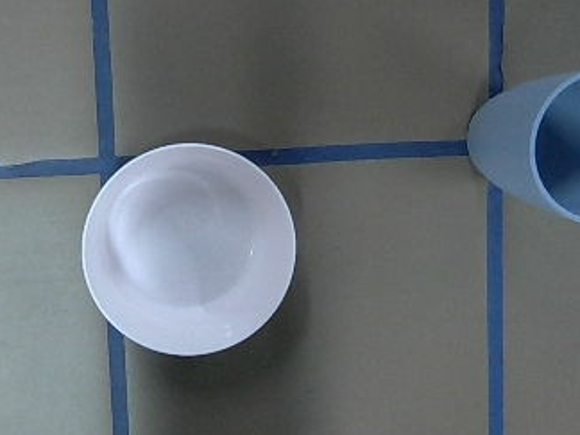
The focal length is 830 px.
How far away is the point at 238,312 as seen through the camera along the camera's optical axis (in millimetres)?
488

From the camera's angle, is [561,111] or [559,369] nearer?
[561,111]

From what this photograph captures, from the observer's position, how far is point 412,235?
529 mm

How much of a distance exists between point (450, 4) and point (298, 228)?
6.45 inches

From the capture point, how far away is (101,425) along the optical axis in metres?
0.507

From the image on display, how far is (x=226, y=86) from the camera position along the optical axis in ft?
1.615

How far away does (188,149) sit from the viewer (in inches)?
18.30

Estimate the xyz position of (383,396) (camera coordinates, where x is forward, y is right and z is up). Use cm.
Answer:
(54.1, 5.8, -11.3)

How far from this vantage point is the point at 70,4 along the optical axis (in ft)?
1.532

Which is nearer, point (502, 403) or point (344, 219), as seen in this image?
point (344, 219)

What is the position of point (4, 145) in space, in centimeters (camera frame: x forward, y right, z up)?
(47.2, -16.8, 4.2)

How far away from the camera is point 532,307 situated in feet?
1.808

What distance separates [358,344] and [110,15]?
0.833ft

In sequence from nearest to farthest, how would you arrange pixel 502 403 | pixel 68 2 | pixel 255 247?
pixel 68 2, pixel 255 247, pixel 502 403

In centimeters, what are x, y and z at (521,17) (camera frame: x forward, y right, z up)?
(52.1, 14.0, 12.3)

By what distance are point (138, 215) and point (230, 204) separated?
5.5 cm

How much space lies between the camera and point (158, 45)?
0.481 meters

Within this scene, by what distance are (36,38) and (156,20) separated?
71mm

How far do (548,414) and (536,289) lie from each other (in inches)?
3.29

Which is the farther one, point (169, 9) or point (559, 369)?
point (559, 369)

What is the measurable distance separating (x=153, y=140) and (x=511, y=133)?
0.200m

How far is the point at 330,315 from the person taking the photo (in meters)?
0.526

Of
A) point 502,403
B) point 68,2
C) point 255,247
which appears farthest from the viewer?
point 502,403
